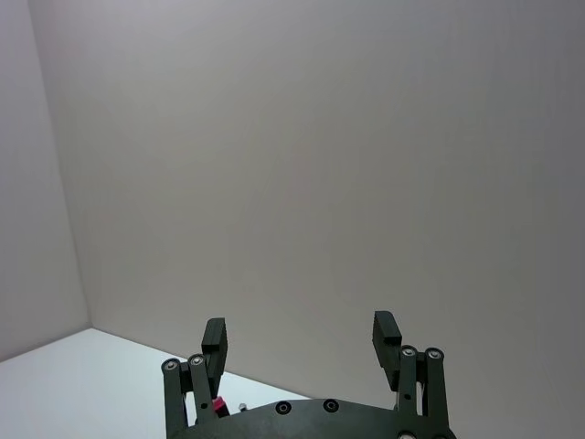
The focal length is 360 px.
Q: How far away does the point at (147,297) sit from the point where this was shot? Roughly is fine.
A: Its depth is about 66 cm.
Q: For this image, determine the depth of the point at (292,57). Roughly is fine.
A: That's 41 cm.
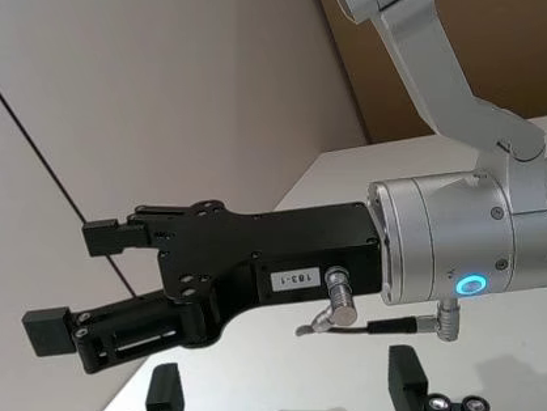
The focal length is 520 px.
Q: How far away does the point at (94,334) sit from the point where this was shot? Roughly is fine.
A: Its depth is about 20 cm.
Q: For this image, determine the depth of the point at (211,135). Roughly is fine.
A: That's 66 cm.
